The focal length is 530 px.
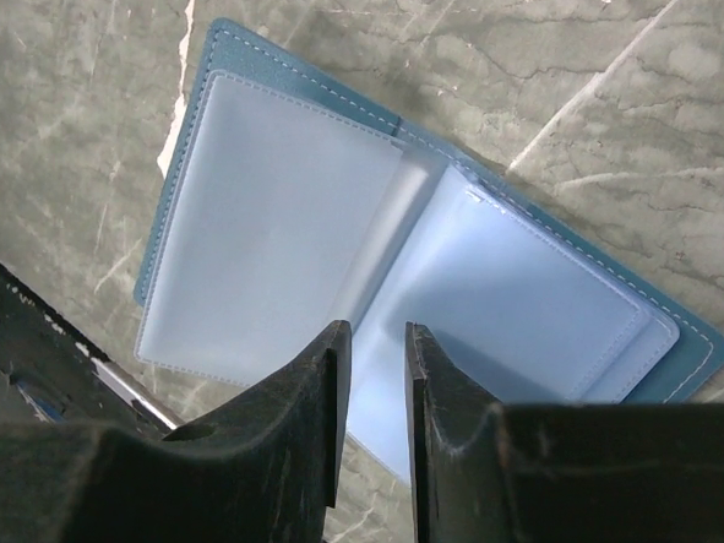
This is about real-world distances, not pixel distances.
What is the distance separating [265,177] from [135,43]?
104 millimetres

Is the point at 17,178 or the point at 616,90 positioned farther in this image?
the point at 17,178

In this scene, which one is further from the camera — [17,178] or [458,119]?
[17,178]

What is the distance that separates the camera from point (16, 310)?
1.024ft

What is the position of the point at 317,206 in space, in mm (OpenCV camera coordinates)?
(-12, -18, 147)

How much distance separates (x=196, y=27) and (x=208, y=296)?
0.314 feet

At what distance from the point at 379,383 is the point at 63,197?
0.18 m

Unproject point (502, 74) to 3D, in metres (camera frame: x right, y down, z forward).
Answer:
(0.036, -0.050, 0.132)

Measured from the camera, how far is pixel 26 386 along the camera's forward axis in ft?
1.06

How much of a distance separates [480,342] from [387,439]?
0.05 m

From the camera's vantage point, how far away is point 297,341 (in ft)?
0.55

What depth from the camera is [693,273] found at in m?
0.12

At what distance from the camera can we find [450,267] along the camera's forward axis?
0.14 metres

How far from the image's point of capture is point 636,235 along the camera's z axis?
12.4 centimetres

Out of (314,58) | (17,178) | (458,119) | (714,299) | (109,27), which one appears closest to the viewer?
(714,299)

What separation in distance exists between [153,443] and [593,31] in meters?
0.12

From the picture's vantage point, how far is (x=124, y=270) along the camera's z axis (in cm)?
24.5

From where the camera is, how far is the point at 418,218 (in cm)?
14.8

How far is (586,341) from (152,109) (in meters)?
0.18

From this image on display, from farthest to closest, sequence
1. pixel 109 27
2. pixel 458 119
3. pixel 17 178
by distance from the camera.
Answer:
1. pixel 17 178
2. pixel 109 27
3. pixel 458 119

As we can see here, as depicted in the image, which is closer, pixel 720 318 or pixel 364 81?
pixel 720 318

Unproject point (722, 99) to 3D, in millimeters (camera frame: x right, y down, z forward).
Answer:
(77, -37, 108)

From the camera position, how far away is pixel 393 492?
0.19 m
